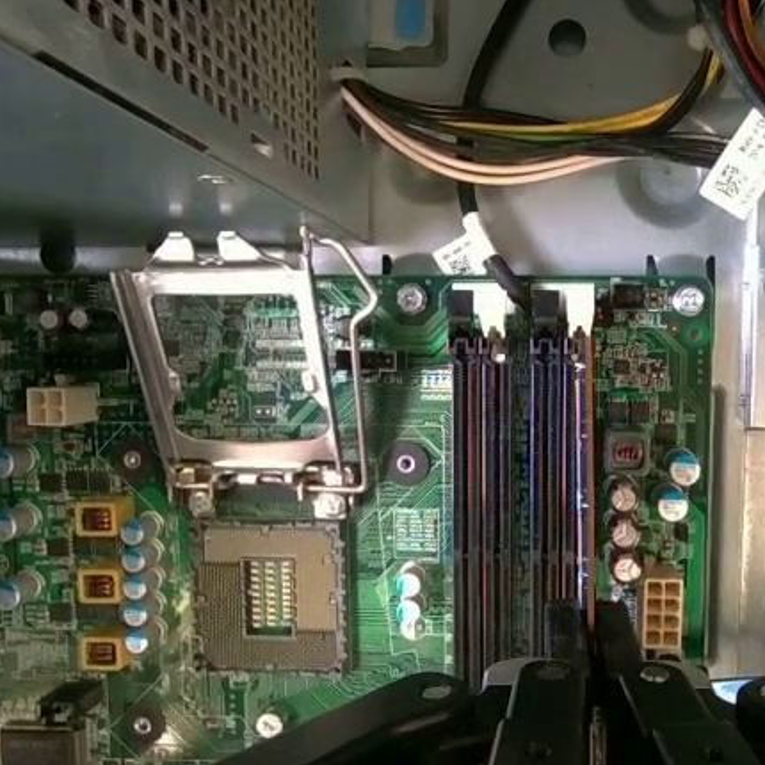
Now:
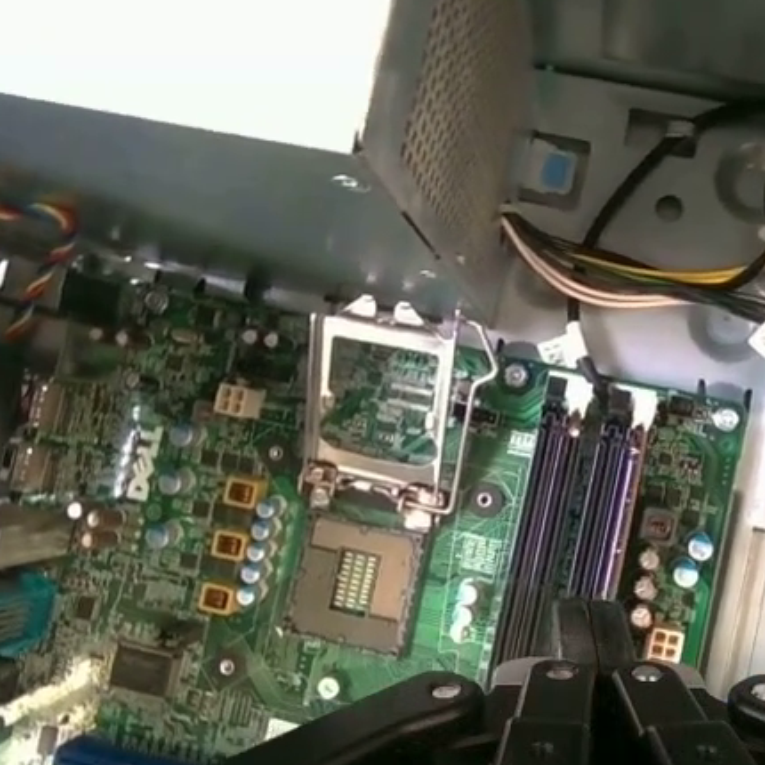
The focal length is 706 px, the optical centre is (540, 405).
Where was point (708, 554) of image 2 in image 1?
[696, 474]
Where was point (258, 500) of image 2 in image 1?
[121, 524]
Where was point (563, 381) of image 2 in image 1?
[467, 295]
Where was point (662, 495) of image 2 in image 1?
[626, 413]
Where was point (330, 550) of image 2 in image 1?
[229, 564]
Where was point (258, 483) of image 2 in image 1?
[117, 502]
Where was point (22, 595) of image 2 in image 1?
out of view
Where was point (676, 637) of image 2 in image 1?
[675, 584]
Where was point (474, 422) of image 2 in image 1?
[367, 370]
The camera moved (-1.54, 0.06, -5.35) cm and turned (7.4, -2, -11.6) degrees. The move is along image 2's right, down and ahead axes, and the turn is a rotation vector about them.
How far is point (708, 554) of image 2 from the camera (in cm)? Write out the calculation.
Match in image 1: (696, 474)
Lens distortion: small
Corrected for the turn = (696, 474) rotated by (-7.4, 2, 11.6) degrees = (699, 602)
Shift in y = 602 − 554 = 48 px
Pixels from centre = 602 − 405 = 197 px
Depth = (focal length × move down − pixels from centre × move ahead) / shift = (706 × 0.06 − 197 × (-5.35)) / 48 = (42.36 − (-1053.95)) / 48 = 1096.31 / 48 = 22.8 cm
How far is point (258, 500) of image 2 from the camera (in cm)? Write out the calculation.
Match in image 1: (121, 524)
Lens distortion: small
Corrected for the turn = (121, 524) rotated by (-7.4, 2, 11.6) degrees = (120, 531)
Shift in x = 120 − 258 = -138 px
Pixels from centre = 120 − 540 = -420 px
Depth = (focal length × move right − pixels from centre × move ahead) / shift = (706 × (-1.54) − (-420) × (-5.35)) / (-138) = (-1087.24 − 2247) / (-138) = -3334.24 / (-138) = 24.2 cm
